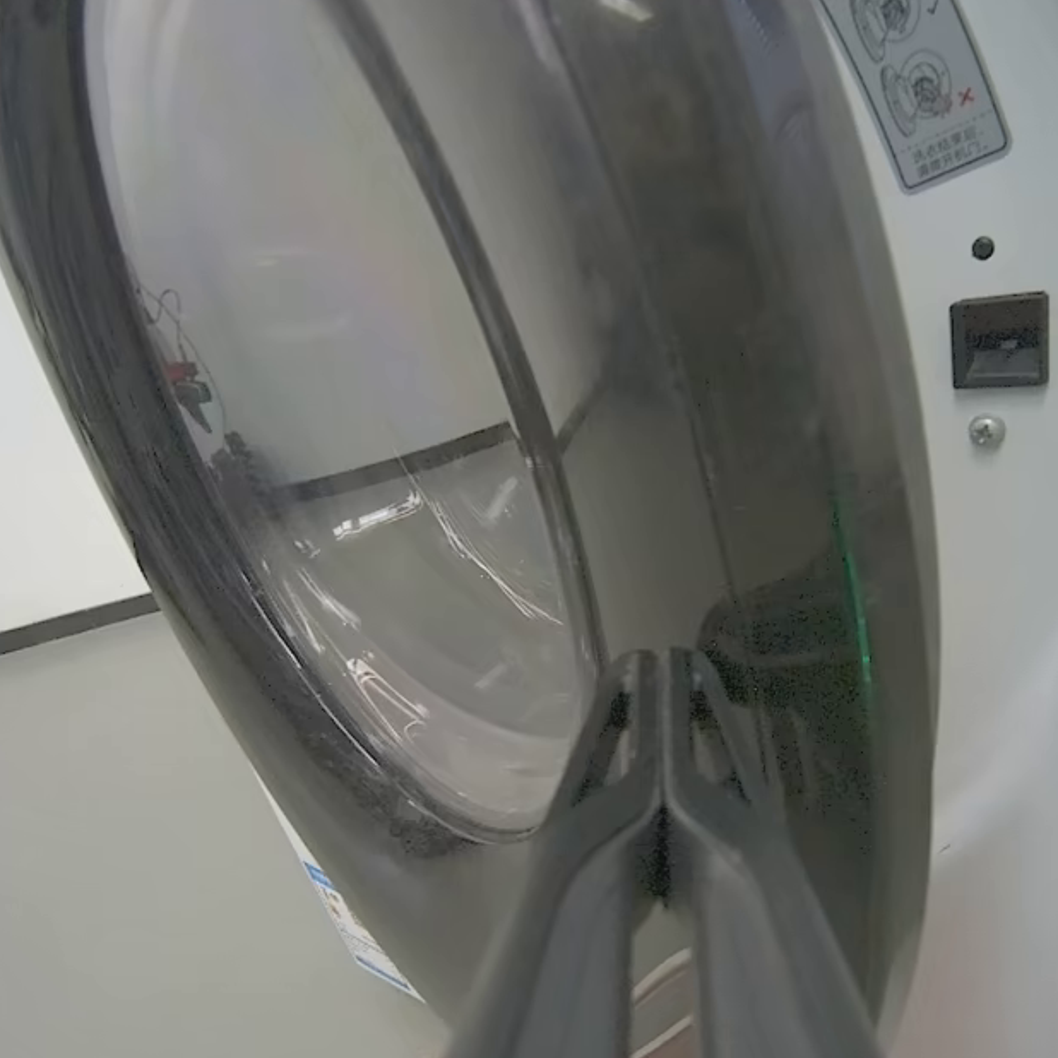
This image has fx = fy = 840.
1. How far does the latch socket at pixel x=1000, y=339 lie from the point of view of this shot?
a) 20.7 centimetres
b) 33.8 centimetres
a
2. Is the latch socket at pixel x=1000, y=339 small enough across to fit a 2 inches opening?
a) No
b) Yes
b
